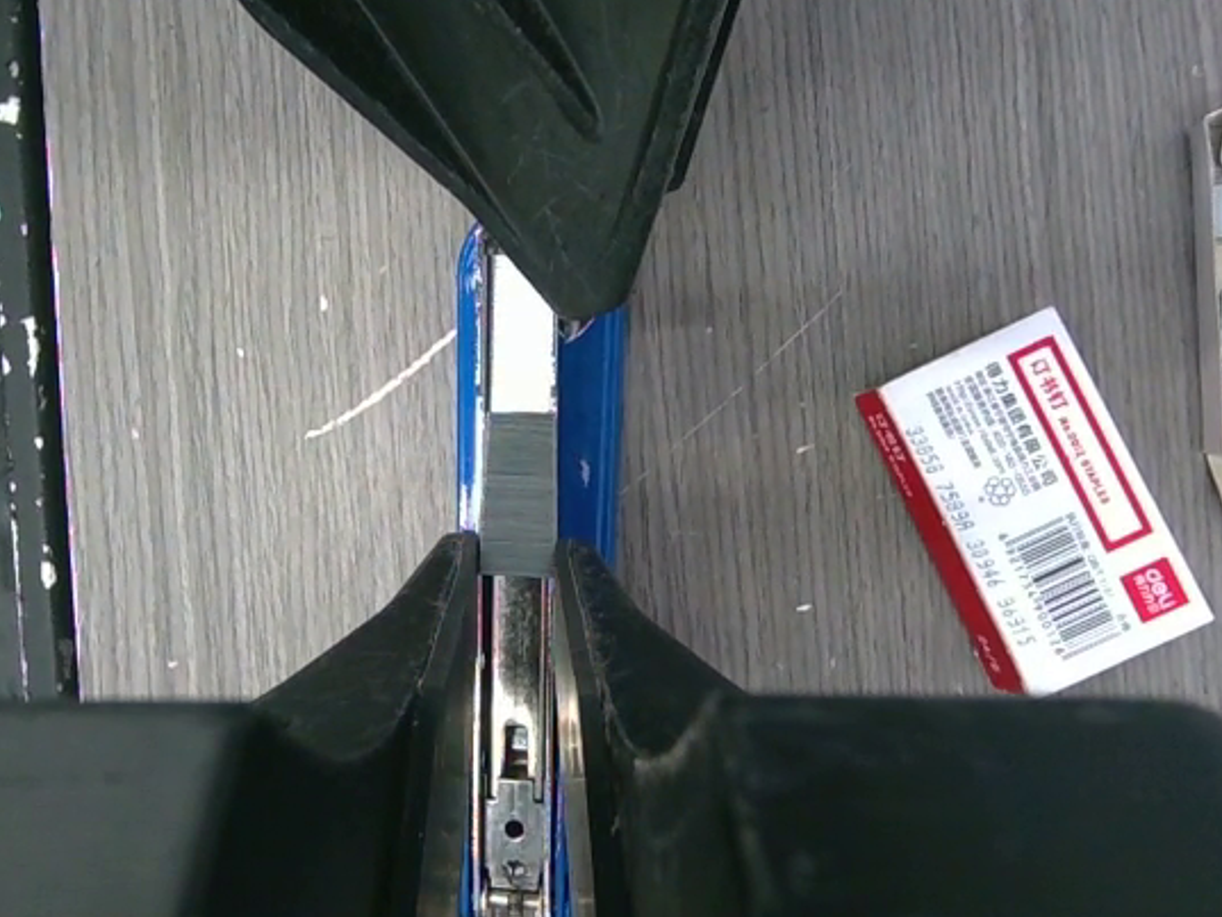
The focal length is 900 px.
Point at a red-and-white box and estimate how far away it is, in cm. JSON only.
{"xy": [1070, 581], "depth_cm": 17.1}
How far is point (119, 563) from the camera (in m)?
0.21
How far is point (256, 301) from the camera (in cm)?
20.9
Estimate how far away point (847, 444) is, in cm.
19.3
